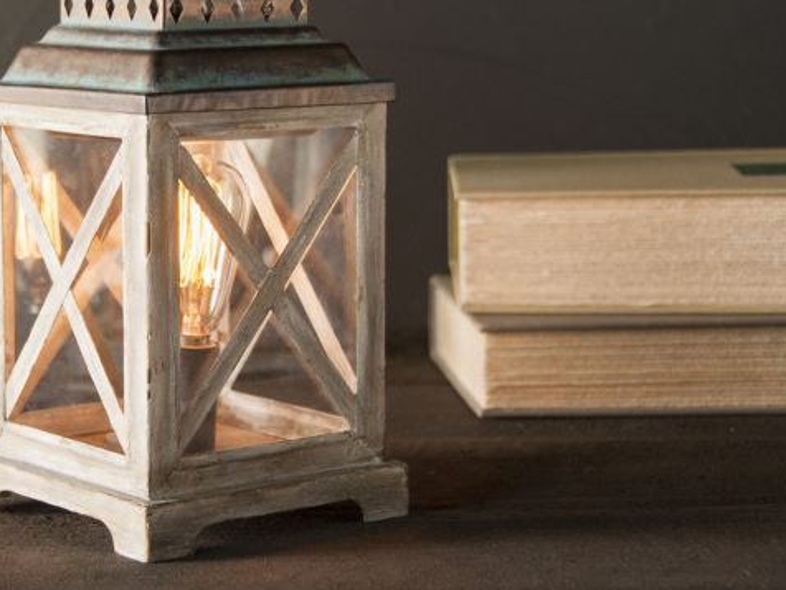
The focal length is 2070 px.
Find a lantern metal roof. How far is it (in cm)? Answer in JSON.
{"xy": [185, 42], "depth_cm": 77.2}
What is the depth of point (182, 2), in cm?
77.3
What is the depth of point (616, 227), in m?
0.957
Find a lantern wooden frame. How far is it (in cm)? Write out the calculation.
Pixel: (147, 369)
Edge pixels: (184, 554), (187, 95)
Apparent size = √((187 - 184)² + (554 - 95)²) = 459 px
Physical size ≈ 17.6 cm
Distance from the camera = focal length · physical size / apparent size = 2070 · 17.6 / 459 = 79.4 cm
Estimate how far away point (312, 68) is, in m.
0.793
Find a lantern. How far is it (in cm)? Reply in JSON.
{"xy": [184, 260], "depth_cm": 81.2}
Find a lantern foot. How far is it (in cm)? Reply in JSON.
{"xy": [182, 514], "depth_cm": 77.4}
